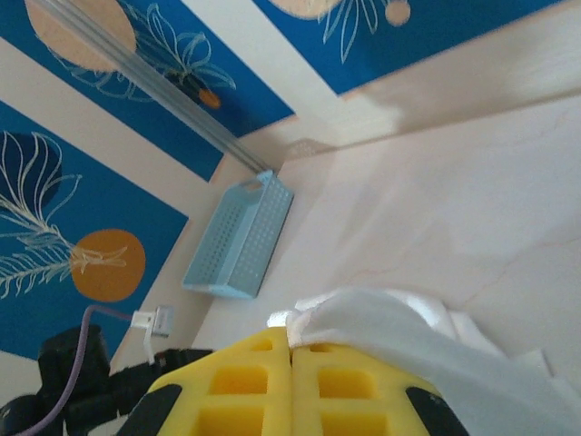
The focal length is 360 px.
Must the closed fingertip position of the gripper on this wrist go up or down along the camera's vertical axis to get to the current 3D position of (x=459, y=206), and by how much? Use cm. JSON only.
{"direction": "up", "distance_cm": 5.0}

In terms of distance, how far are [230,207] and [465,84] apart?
2.009 feet

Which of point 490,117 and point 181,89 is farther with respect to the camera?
point 181,89

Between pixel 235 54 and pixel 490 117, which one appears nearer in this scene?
pixel 490 117

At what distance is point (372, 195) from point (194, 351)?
0.40 meters

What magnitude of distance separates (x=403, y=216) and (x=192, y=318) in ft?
1.94

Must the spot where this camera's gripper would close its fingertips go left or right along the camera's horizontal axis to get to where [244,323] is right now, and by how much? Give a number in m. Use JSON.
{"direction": "left", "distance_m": 0.091}

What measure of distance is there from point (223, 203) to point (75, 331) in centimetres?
53.7

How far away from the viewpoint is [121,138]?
0.82m

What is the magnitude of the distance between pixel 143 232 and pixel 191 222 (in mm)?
120

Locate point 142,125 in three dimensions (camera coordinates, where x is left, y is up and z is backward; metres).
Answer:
(0.348, 0.220, -0.848)

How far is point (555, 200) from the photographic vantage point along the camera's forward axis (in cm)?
42.1

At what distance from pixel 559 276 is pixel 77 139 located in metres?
0.87

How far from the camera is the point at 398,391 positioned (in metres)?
0.06

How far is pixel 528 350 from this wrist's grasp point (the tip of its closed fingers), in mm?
375

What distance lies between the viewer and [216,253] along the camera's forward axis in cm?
90.5

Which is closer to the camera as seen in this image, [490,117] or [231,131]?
[490,117]

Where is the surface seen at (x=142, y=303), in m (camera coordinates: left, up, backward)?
(0.341, -0.199, -0.826)

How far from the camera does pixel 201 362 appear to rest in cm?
7.2

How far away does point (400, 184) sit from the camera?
620 millimetres

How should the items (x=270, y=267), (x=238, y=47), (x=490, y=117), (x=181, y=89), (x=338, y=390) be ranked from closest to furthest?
(x=338, y=390) → (x=490, y=117) → (x=238, y=47) → (x=270, y=267) → (x=181, y=89)

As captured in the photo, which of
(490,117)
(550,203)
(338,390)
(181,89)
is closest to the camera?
(338,390)

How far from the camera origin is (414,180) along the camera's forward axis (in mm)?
602

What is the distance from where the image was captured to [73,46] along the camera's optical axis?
763 mm

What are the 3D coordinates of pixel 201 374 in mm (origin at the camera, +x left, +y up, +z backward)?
(17, -30, -68)

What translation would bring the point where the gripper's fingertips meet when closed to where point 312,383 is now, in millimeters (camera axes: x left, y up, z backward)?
(-3, 3, 29)

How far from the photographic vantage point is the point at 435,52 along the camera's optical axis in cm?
52.3
